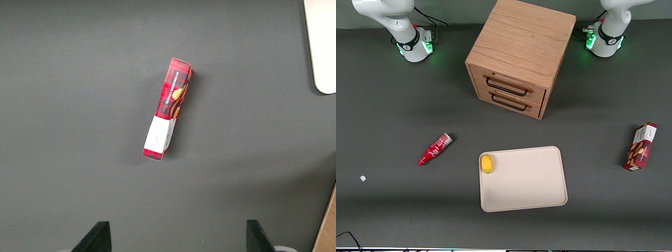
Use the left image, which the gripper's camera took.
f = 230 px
The box at column 168, row 108 appears at a camera distance of 47.7 cm.
Aiming the tool tip at the box at column 168, row 108 without moving forward requires 3.9 cm to the left and 7.8 cm up.
